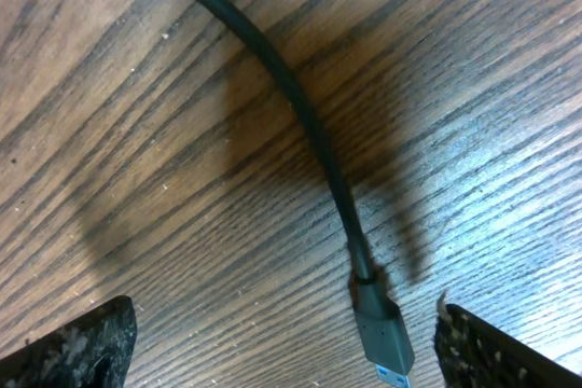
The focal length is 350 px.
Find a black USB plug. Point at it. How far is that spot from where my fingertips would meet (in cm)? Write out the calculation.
Where the fingertips would meet: at (287, 318), depth ≈ 9.5 cm
Black USB plug: at (389, 351), depth ≈ 10.6 cm
Ahead = object depth − fingertip depth = 10.6 − 9.5 = 1.1 cm
Right of the fingertips ≈ 3.1 cm
Down from the fingertips ≈ 1.4 cm
Distance = √(ahead² + right² + down²) = √(1.1² + 3.1² + 1.4²) = 3.6 cm
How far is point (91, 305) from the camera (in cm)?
11.8
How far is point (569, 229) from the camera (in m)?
0.094
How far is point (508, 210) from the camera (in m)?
0.092
